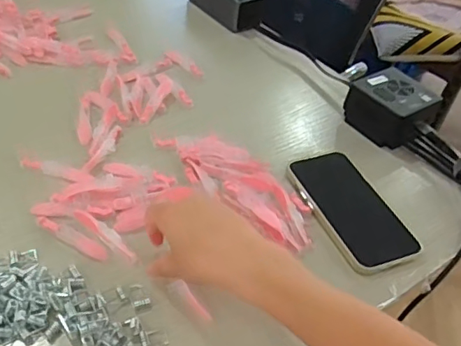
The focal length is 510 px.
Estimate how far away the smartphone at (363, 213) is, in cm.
49.0
